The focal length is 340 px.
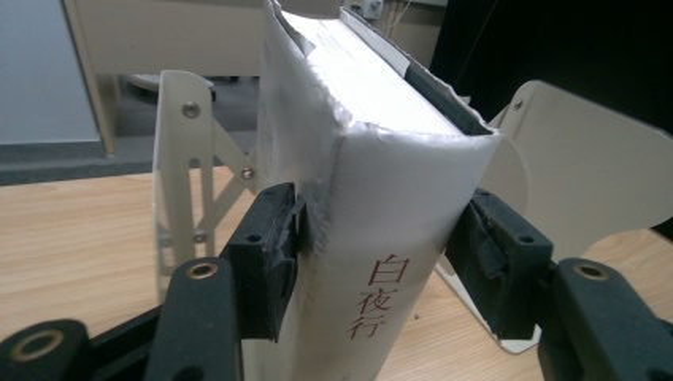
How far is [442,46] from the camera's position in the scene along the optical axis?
1.401m

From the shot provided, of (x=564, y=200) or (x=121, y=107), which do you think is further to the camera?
(x=121, y=107)

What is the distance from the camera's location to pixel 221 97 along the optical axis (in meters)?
1.870

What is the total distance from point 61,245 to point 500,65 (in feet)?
4.513

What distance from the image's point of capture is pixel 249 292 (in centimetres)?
7.0

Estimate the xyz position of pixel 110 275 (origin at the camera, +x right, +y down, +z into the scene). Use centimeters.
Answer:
(-17.5, 6.7, 26.5)

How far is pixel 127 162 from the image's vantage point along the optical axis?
1.344 meters

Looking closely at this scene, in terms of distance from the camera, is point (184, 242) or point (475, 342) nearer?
point (184, 242)

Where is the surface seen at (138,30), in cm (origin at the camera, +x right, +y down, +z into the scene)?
(-67.5, -54.7, 117.2)

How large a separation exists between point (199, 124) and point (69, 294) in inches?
6.64

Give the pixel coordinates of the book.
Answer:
(373, 197)

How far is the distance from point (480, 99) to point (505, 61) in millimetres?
169

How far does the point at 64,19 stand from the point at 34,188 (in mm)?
1096

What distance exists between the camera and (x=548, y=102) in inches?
11.56

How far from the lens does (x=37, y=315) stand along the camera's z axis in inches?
9.12

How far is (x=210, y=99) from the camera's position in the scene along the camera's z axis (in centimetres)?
19.3

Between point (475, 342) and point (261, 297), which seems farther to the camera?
point (475, 342)

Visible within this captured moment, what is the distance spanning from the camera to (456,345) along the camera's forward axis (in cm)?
27.1
